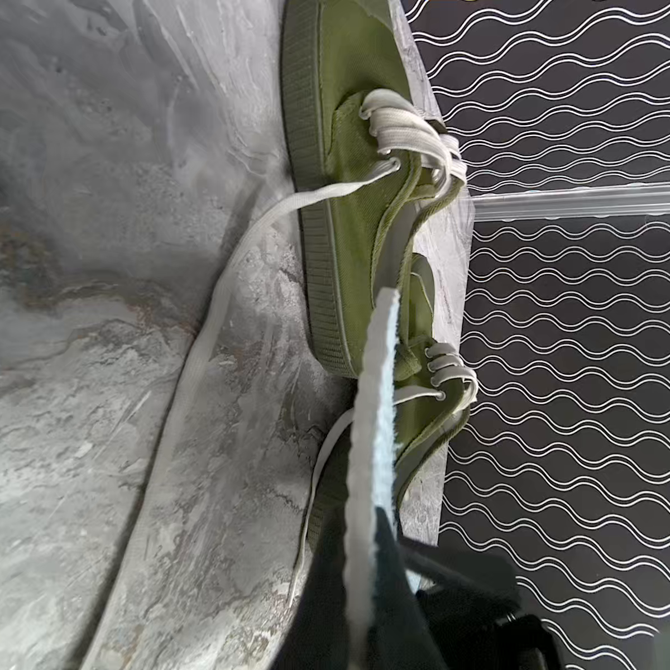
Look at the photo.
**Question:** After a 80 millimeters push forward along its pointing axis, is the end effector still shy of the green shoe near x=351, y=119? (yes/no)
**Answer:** Yes

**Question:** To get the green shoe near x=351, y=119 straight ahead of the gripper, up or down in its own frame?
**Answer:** Up

